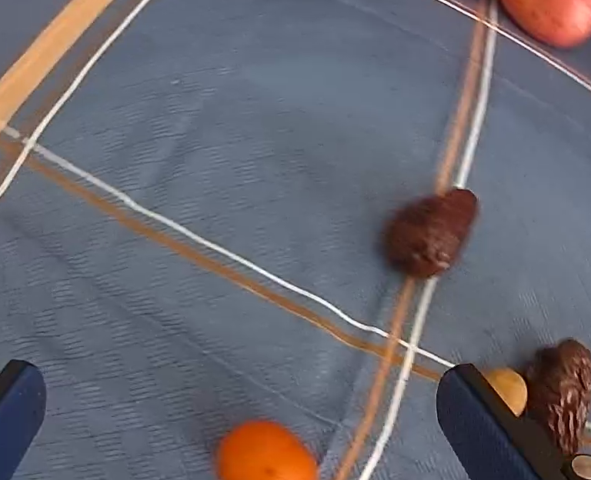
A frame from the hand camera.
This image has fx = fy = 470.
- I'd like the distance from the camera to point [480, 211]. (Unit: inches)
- 8.8 in.
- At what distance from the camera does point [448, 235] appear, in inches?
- 7.3 in.
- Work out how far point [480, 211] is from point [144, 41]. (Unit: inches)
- 7.7 in.
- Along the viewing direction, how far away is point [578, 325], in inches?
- 8.3 in.
